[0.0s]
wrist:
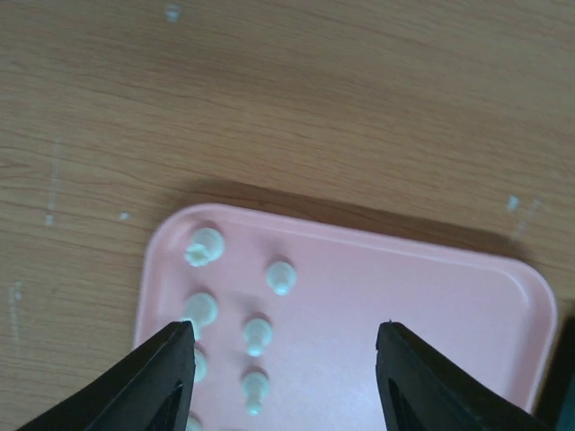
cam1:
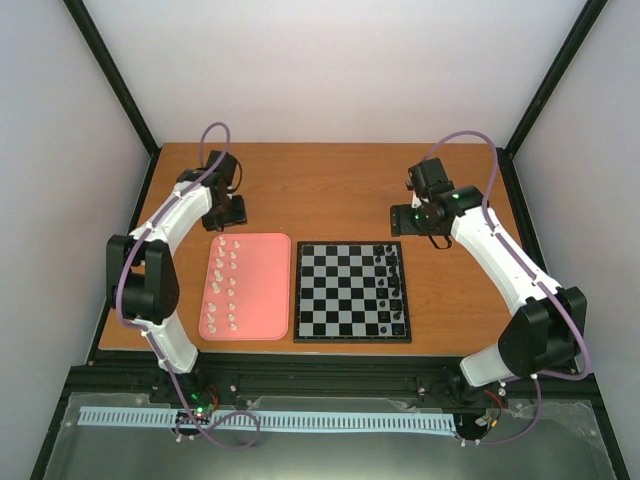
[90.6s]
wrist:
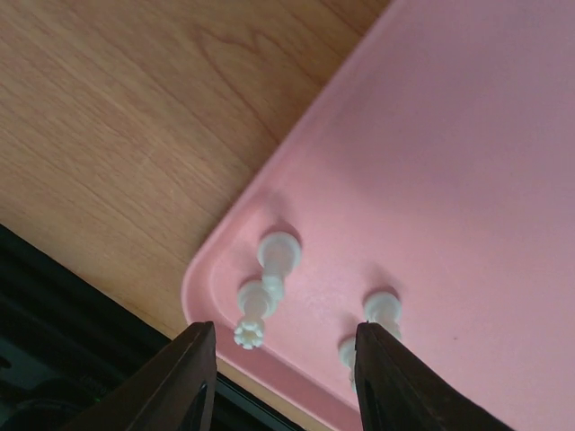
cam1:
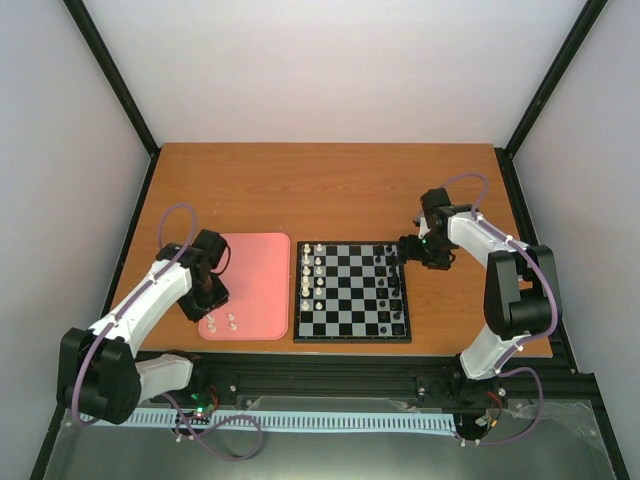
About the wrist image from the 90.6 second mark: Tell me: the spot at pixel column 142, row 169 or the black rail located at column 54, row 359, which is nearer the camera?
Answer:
The spot at pixel column 142, row 169.
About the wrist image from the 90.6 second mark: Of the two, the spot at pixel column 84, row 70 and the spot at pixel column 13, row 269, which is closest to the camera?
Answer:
The spot at pixel column 84, row 70.
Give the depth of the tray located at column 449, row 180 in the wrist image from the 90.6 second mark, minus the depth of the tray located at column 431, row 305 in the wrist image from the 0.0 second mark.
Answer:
-6.6 cm.
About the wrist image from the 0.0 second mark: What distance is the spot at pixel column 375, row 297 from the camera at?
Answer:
19.6 cm.
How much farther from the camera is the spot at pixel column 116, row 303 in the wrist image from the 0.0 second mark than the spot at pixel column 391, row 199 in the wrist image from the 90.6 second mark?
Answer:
6.0 cm.
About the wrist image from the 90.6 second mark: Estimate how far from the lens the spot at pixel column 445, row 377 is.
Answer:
16.3 cm.
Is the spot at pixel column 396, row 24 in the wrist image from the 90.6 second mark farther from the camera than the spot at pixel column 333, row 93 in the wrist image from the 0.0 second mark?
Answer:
No.
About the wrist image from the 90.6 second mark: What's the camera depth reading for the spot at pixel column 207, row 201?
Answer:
14.4 cm.
